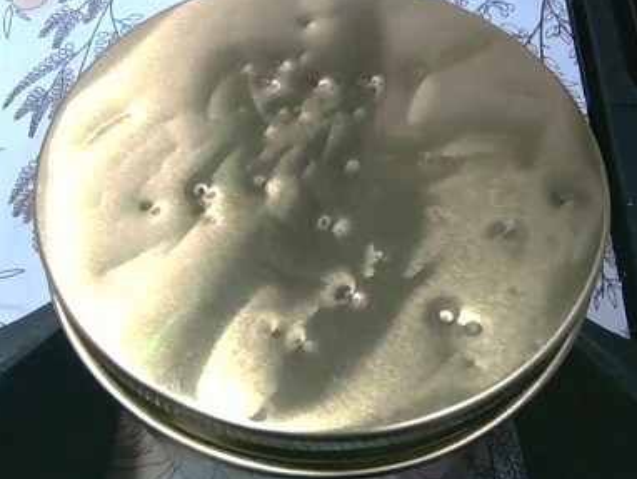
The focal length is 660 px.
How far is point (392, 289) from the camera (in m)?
0.084
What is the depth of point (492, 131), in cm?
9.8
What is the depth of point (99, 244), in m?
0.086
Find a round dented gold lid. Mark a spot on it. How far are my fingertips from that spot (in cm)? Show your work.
Where the fingertips would meet: at (314, 290), depth ≈ 14.9 cm
Round dented gold lid: at (324, 197), depth ≈ 9.1 cm
Ahead = object depth − fingertip depth = 9.1 − 14.9 = -5.8 cm
Right of the fingertips ≈ 0.2 cm
Down from the fingertips ≈ -2.0 cm
Straight-line distance = √(ahead² + right² + down²) = √((-5.8)² + 0.2² + (-2.0)²) = 6.1 cm
